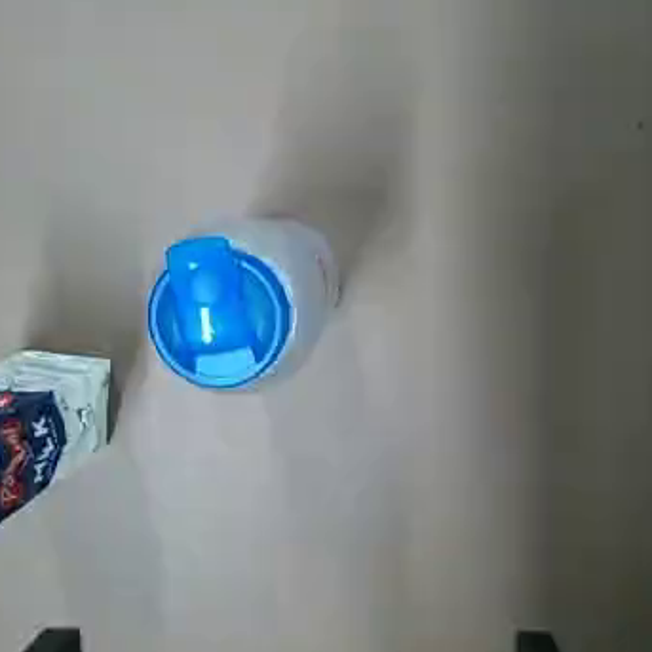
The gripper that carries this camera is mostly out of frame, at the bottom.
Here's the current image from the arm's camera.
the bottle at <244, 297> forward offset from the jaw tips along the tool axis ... 17.5 centimeters
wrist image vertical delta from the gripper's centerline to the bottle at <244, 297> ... up 7.4 centimeters
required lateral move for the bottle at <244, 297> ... left
